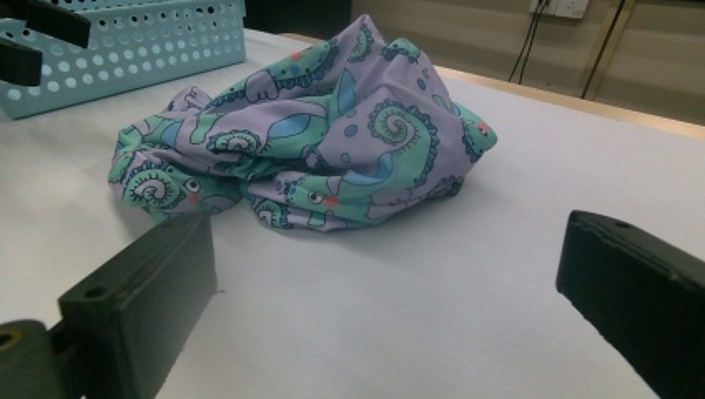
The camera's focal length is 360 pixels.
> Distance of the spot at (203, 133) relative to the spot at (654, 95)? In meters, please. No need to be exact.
1.51 meters.
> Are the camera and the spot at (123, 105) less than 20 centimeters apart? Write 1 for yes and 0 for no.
0
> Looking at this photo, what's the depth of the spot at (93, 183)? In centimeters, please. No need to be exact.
26 centimeters.
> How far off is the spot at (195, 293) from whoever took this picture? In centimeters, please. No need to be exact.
8 centimeters.
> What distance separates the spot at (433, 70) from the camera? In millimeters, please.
235 millimeters.
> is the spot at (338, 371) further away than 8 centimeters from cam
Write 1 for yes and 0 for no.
1
